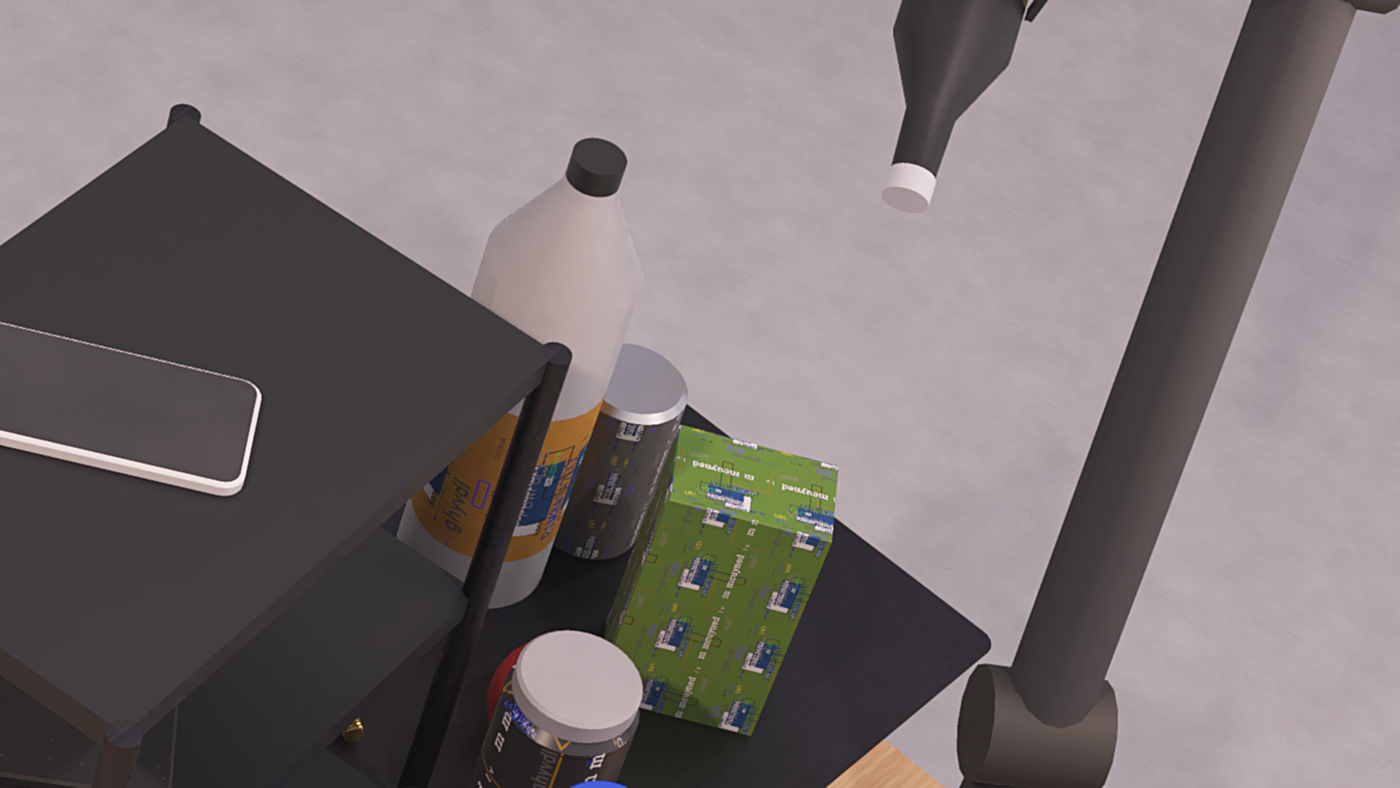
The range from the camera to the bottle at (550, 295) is 6.8 ft.
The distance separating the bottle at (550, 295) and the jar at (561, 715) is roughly 0.8 ft.
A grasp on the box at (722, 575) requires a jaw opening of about 0.3 ft.
